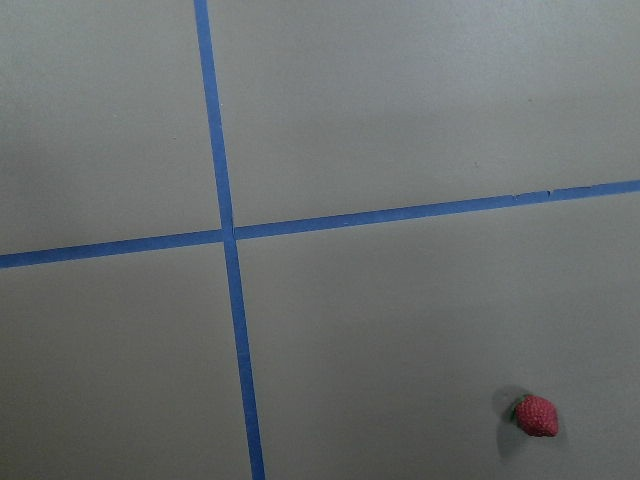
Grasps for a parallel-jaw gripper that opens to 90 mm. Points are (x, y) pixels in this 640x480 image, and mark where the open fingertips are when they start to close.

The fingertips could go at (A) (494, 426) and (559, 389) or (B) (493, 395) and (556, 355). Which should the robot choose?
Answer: A

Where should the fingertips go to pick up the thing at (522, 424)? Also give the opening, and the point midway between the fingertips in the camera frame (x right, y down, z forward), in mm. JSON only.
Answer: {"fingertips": [[504, 423], [553, 398]], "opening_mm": 46, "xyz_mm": [169, 136, 376]}

